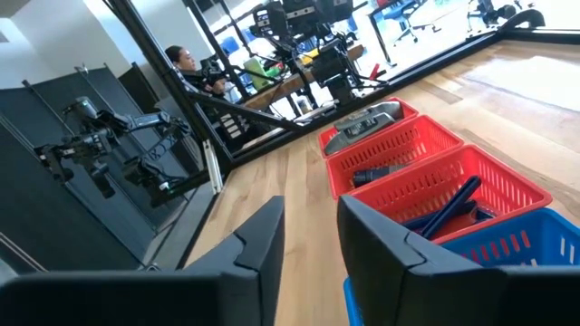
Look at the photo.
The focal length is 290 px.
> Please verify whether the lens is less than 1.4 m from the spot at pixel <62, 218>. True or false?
false
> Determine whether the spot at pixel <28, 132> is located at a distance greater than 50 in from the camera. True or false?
true
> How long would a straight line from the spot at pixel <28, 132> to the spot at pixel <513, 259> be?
2962 mm
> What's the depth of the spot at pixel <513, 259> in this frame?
218 mm
